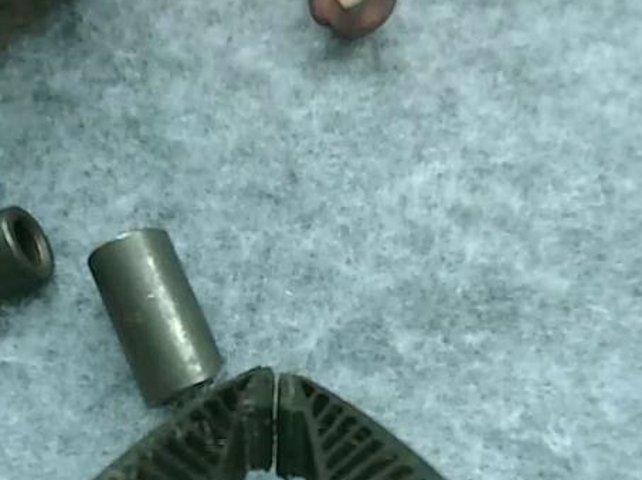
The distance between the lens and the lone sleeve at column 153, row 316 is 5.1 inches.
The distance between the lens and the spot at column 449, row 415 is 5.2 inches.
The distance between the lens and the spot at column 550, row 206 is 5.4 inches.
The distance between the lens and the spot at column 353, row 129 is 5.7 inches.
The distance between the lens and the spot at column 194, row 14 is 6.1 inches.
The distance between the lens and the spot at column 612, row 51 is 5.6 inches.
